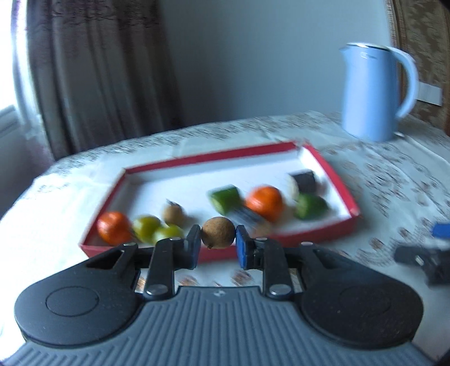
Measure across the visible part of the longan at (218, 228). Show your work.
Actual size: about 2.3 cm
Edge pixels: (218, 216), (218, 249)
Apparent size = 249 - 216 = 33 px
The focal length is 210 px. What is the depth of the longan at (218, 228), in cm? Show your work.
Depth = focal length * actual size / apparent size = 210 * 2.3 / 33 = 14.6 cm
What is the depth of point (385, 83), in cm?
32.2
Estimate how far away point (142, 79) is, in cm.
102.3
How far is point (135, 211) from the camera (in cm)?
29.3
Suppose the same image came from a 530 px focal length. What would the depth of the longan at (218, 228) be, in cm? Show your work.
Depth = focal length * actual size / apparent size = 530 * 2.3 / 33 = 36.9 cm
